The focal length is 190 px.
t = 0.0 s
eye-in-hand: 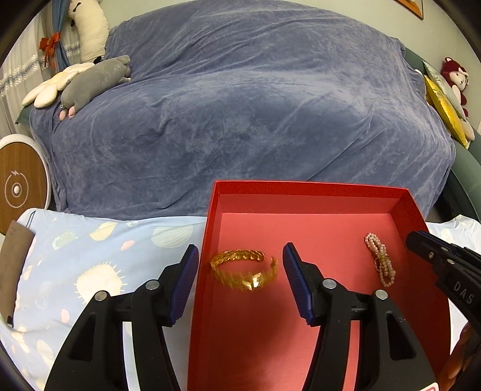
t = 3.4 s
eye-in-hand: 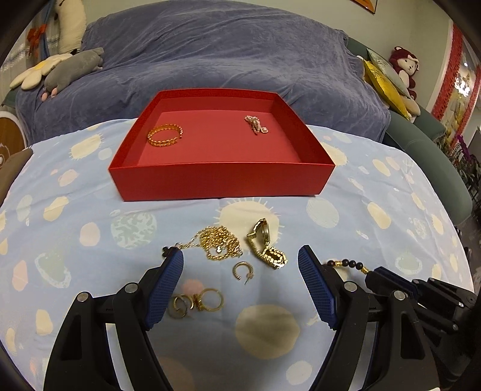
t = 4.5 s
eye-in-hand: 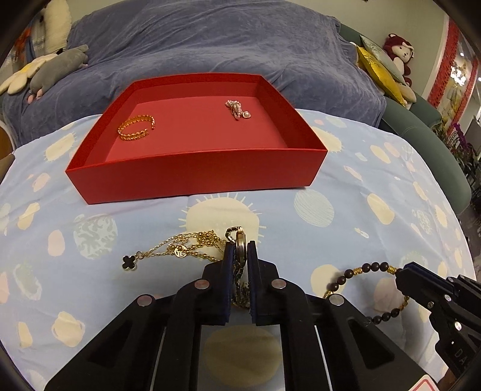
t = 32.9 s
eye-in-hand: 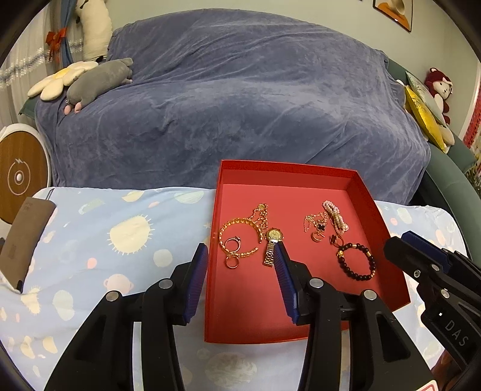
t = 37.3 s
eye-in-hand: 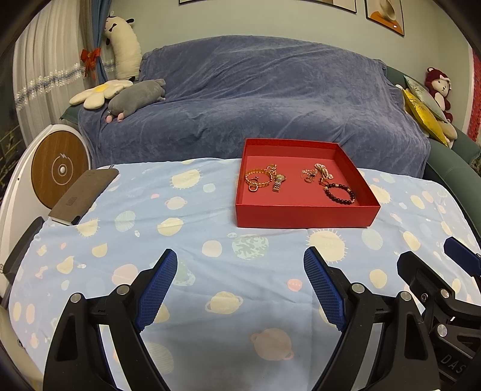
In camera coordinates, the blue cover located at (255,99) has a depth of 91.8 cm.
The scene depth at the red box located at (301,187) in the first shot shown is 17.7 cm.
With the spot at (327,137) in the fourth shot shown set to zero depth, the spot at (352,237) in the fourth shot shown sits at -38.1 cm.
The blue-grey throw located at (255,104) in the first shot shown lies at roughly 48.6 cm from the camera.
